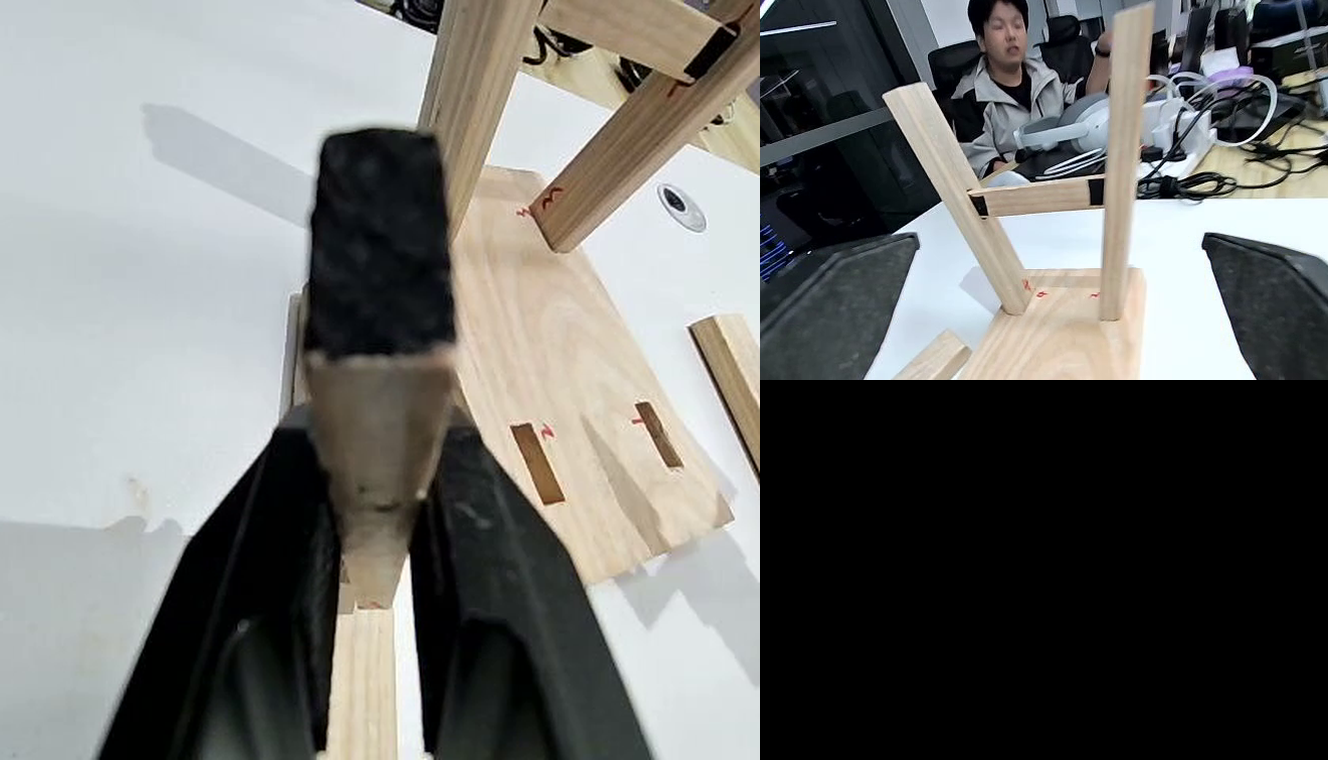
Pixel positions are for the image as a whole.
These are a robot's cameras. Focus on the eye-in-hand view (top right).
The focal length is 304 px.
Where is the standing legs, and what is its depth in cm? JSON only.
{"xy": [1119, 163], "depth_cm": 19.6}
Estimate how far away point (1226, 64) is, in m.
0.896
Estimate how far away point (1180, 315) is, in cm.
27.0
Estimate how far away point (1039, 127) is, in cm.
78.7
